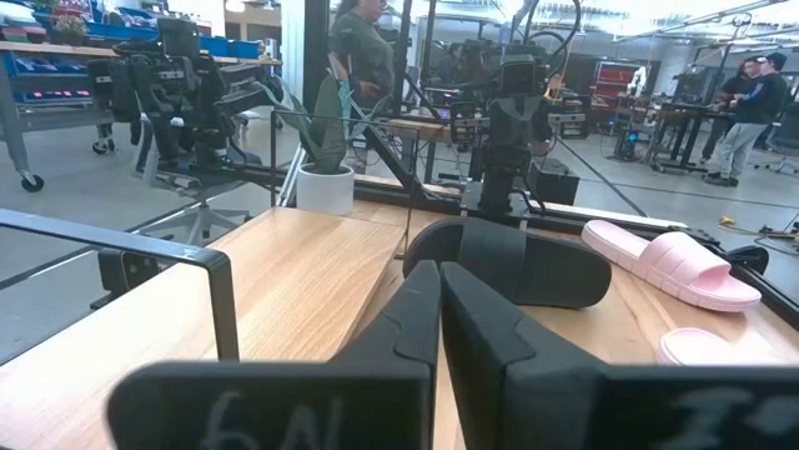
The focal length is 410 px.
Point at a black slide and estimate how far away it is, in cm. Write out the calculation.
Pixel: (544, 273)
Edges: (413, 241), (607, 288)
Size in the image = sqrt((607 - 413)**2 + (288 - 241)**2) = 200 px
Actual size ~ 23.2 cm
Depth = focal length * actual size / size in the image = 410 * 23.2 / 200 = 47.6 cm
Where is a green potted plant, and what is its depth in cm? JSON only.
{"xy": [70, 25], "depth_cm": 291.0}
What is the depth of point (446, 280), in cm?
9.6
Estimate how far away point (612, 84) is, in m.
4.35
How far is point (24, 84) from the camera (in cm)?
299.8
